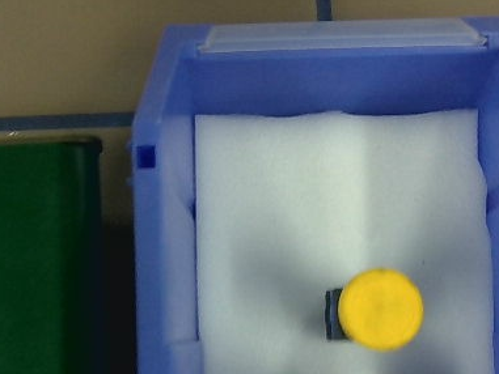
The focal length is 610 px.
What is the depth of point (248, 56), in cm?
33.0
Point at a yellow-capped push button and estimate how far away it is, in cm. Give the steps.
Location: (380, 302)
Edge pixels: (338, 309), (422, 309)
Size in the image = 422 − 338 = 84 px
Physical size ≈ 3.8 cm
Distance from the camera = focal length × physical size / size in the image = 610 × 3.8 / 84 = 27.6 cm
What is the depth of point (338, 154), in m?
0.360
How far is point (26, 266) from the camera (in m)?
0.313
